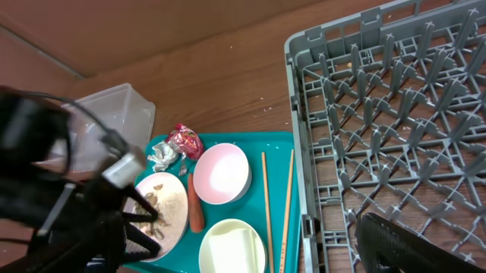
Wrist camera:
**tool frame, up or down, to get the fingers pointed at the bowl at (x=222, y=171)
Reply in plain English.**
In the gripper's frame, pointing straight at the bowl at (x=222, y=171) requires the gripper to move down.

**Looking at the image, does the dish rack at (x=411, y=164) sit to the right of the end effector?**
yep

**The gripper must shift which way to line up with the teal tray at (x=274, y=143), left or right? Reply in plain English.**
In this image, the teal tray sits on the gripper's right.

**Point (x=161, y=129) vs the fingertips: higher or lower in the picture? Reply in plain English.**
Point (x=161, y=129) is higher in the picture.

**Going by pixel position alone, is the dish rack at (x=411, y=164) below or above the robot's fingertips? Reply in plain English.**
In the image, the dish rack at (x=411, y=164) is above the robot's fingertips.

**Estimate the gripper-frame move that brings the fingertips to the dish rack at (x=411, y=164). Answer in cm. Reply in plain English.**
The hand-frame displacement from the fingertips to the dish rack at (x=411, y=164) is 25.8 cm right, 12.3 cm down and 25.1 cm forward.

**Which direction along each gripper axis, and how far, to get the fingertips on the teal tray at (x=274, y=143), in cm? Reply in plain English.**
The fingertips will meet the teal tray at (x=274, y=143) after a gripper-frame move of 6.5 cm right, 15.0 cm down and 37.4 cm forward.

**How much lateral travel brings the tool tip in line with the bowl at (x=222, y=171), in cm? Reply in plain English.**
The lateral shift required before the jaws line up with the bowl at (x=222, y=171) is 4.1 cm left.

